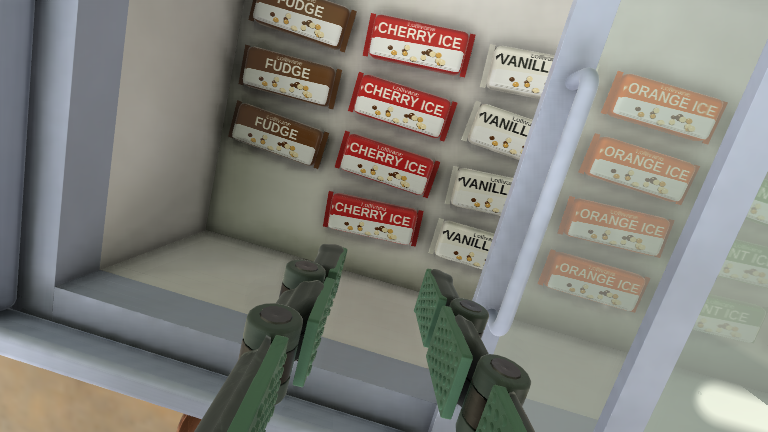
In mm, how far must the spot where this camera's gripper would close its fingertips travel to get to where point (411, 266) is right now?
457

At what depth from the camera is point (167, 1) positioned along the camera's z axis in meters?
0.424

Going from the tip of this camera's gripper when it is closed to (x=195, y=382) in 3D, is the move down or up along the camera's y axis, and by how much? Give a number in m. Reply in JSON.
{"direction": "down", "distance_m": 0.122}

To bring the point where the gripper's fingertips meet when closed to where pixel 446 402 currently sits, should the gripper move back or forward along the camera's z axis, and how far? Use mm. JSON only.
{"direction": "back", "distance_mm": 48}

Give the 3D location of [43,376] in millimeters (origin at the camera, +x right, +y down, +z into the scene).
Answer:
(-1203, 567, 1304)

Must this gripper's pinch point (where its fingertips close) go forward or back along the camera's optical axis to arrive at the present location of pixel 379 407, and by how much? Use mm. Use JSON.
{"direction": "forward", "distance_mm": 202}

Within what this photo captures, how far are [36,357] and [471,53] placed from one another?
0.627 meters

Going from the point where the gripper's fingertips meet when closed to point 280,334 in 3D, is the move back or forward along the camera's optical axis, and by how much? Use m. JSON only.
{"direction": "back", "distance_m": 0.066}

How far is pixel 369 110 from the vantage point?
0.554 metres

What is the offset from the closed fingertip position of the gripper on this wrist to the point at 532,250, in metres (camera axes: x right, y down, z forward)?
(0.110, -0.012, 0.103)

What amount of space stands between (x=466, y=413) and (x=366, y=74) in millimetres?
539

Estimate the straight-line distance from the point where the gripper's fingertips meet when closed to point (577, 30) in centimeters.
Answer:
25.4

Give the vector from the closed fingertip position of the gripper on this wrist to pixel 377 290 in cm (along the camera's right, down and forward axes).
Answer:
(-0.9, 8.2, 42.2)

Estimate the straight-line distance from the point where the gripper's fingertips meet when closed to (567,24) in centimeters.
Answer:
25.7

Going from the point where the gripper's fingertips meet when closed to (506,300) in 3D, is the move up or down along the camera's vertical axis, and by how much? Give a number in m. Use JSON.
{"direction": "down", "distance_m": 0.027}

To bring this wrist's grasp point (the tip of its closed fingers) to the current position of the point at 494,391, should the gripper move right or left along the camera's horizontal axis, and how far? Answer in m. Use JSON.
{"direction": "right", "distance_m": 0.032}

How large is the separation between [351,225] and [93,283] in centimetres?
32.9

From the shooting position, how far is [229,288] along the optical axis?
472 mm

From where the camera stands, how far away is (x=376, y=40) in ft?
1.757

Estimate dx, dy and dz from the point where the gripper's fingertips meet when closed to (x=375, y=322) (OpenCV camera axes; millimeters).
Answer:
(-10, 103, 319)
